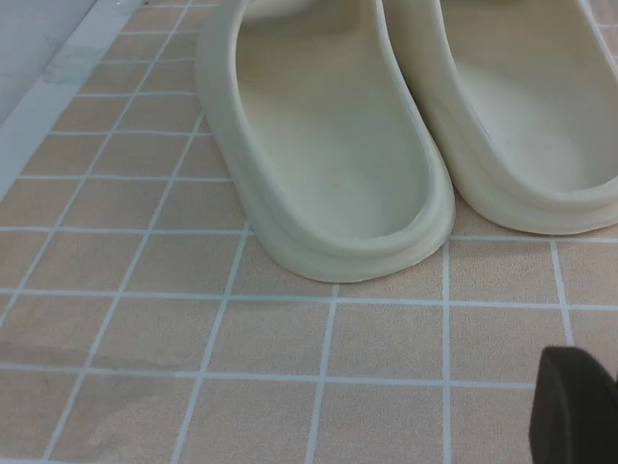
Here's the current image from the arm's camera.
Query: Not the pixel distance, the real one: how far is point (250, 434) from point (93, 129)? Answer in cm. Just the number.
Result: 23.9
Query: Distance from camera to point (263, 311) minus distance to point (250, 434): what is it? Answer in cm. Just the number.
Result: 4.3
Query: Under 20 centimeters from the camera, point (273, 154)?
Result: no
Query: How far off is point (273, 154) from point (64, 54)? Answer in cm. Just the number.
Result: 23.4
